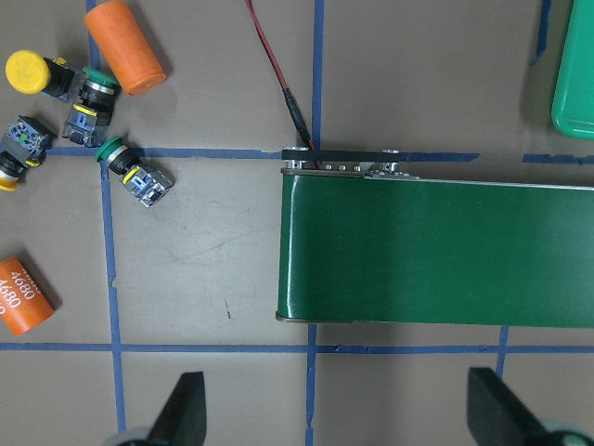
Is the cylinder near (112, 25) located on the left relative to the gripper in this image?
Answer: yes
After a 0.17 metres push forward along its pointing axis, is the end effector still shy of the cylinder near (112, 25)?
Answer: yes
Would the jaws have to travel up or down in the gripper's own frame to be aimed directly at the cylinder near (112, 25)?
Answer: up
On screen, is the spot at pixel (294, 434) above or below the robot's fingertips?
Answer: below
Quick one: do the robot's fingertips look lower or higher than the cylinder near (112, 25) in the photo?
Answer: lower
